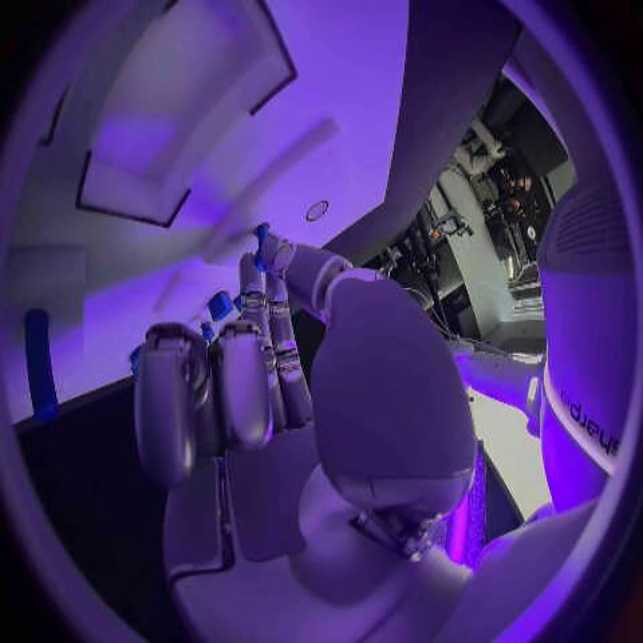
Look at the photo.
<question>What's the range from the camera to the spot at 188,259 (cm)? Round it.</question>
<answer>Approx. 10 cm.</answer>
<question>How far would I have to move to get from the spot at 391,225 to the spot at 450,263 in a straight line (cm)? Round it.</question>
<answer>Approx. 136 cm.</answer>
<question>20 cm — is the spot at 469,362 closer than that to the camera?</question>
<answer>No.</answer>
